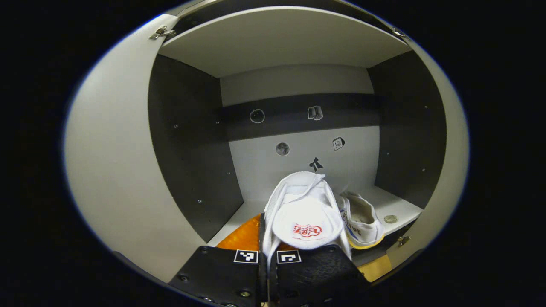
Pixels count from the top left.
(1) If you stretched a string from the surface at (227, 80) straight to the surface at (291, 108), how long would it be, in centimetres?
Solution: 13.7 centimetres
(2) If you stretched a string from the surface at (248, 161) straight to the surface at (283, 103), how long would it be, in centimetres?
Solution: 14.0 centimetres
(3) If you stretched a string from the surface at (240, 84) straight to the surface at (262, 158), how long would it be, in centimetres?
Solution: 16.8 centimetres
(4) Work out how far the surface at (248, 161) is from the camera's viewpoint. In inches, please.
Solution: 10.3 inches
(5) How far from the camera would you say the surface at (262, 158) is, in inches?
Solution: 10.1 inches
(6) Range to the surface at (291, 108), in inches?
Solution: 9.0 inches
